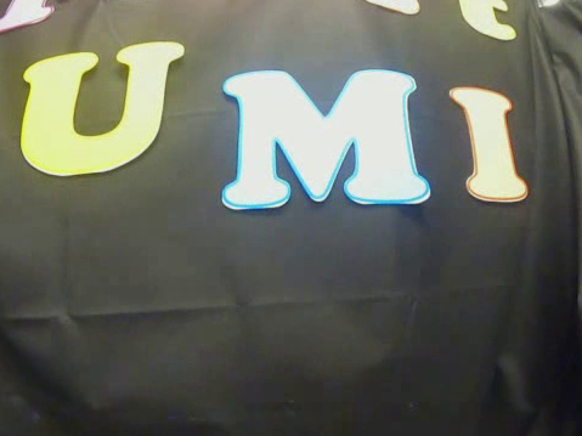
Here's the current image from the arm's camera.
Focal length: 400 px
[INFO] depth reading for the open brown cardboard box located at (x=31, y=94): not in view
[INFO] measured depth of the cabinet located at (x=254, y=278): not in frame
